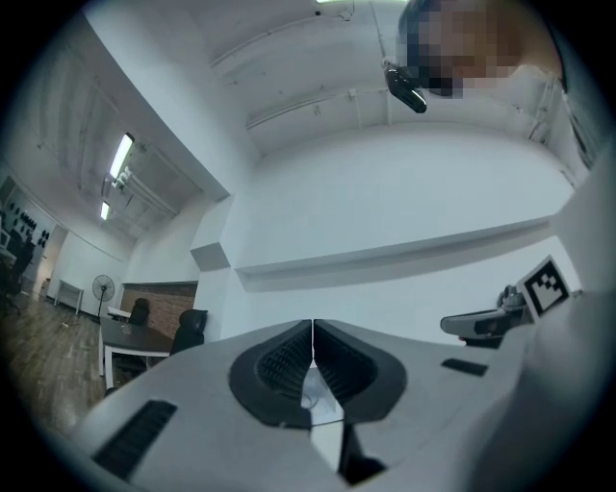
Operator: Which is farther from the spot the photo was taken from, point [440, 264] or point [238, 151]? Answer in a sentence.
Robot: Comparing point [440, 264] with point [238, 151], the object at greater depth is point [238, 151].
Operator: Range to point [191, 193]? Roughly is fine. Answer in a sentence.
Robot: Measured from the camera, point [191, 193] is 224cm away.
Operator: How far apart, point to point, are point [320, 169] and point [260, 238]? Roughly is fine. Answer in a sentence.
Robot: The Euclidean distance from point [320, 169] to point [260, 238] measures 80cm.
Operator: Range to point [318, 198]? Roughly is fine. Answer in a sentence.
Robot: The estimated depth of point [318, 198] from the camera is 105cm.
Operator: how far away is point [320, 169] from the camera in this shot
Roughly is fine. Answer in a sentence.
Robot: The estimated depth of point [320, 169] from the camera is 122cm.
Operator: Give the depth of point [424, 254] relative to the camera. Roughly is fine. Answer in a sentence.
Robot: The distance between the camera and point [424, 254] comes out to 76cm.
